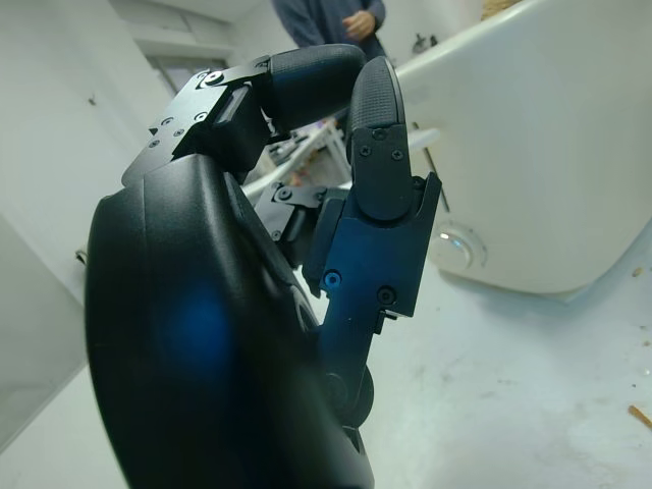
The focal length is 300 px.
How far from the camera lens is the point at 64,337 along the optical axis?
5.059 feet

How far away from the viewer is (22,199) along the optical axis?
1.596m

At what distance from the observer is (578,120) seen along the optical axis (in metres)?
0.152

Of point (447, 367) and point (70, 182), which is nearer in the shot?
point (447, 367)

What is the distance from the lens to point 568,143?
0.507 ft

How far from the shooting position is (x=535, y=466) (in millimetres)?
139

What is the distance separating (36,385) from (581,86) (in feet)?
6.688

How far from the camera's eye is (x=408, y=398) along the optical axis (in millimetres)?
199

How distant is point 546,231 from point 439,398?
0.391 ft

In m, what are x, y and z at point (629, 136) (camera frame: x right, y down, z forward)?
(0.181, -0.059, 0.171)

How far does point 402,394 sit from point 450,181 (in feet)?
0.472

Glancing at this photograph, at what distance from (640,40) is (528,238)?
0.413ft

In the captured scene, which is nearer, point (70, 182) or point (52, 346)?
point (52, 346)

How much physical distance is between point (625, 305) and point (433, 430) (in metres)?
0.137

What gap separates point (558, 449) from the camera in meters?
0.140

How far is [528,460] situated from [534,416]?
2.3 centimetres

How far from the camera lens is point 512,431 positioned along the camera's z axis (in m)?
0.156

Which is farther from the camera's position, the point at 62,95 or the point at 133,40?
the point at 133,40

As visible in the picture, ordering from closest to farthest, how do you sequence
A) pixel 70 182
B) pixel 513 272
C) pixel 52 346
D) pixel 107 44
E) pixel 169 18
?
pixel 513 272
pixel 52 346
pixel 70 182
pixel 107 44
pixel 169 18

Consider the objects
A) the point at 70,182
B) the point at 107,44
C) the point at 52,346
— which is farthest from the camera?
the point at 107,44

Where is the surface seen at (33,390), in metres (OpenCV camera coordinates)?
(-1.312, 0.708, 1.352)

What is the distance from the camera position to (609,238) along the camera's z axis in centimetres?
18.2

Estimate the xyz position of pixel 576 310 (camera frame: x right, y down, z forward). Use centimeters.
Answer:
(16.4, 4.7, 19.0)
